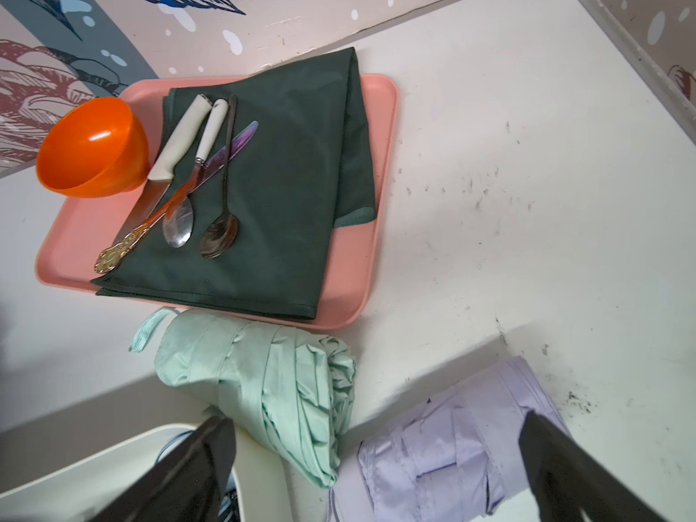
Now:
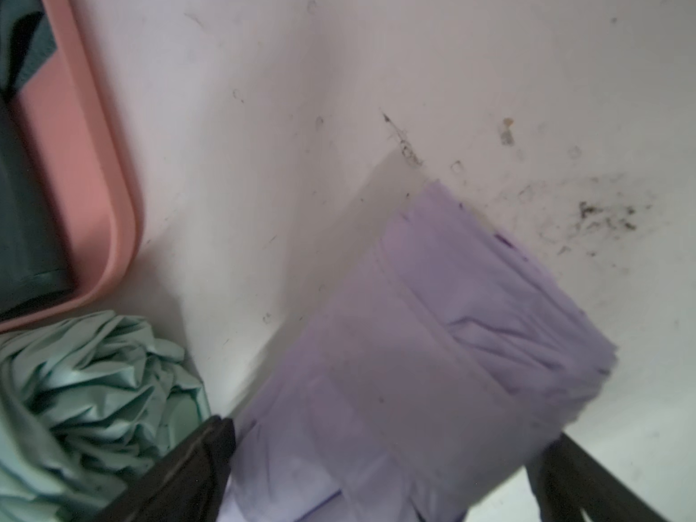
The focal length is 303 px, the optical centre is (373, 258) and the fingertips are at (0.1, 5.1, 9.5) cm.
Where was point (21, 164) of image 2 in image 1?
[327, 257]
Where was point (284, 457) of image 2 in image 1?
[432, 437]
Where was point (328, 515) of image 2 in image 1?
[445, 471]
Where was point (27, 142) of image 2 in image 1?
[329, 248]
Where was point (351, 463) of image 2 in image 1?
[464, 448]
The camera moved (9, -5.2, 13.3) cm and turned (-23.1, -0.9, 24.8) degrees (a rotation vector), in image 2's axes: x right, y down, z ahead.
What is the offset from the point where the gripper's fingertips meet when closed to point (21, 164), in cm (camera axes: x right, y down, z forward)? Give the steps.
Match in image 1: (327, 257)
Lens distortion: small
Without the rotation = (327, 257) rotated by (23.1, 0.9, -24.8) degrees = (305, 153)
Shift in x = 305 - 21 = 284 px
Pixels from centre = 305 - 373 = -68 px
Depth = (focal length * move right - pixels from centre * move ahead) / shift = (303 * 9 - (-68) * 13.3) / 284 = (2727 - (-904.4)) / 284 = 3631.4 / 284 = 12.8 cm
Right of the camera ≈ -15.0 cm
Down from the camera ≈ -3.7 cm
From the fingertips = (right, down, depth) - fingertips = (-15.0, -3.7, 12.8) - (0.1, 5.1, 9.5) = (-15.1, -8.8, 3.3) cm
If I closed now, would that point be between the fingertips? no
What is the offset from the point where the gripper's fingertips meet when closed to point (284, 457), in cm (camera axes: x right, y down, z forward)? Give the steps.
Match in image 1: (432, 437)
Lens distortion: small
Without the rotation = (432, 437) rotated by (23.1, 0.9, -24.8) degrees = (467, 266)
Shift in y = 266 - 457 = -191 px
Pixels from centre = 266 - 258 = 8 px
Depth = (focal length * move down - pixels from centre * move ahead) / shift = (303 * (-5.2) - 8 * 13.3) / (-191) = (-1575.6 - 106.4) / (-191) = -1682 / (-191) = 8.8 cm
Right of the camera ≈ -2.6 cm
Down from the camera ≈ 5.5 cm
From the fingertips = (right, down, depth) - fingertips = (-2.6, 5.5, 8.8) - (0.1, 5.1, 9.5) = (-2.7, 0.4, -0.7) cm
If I closed now, would that point be between the fingertips? maybe
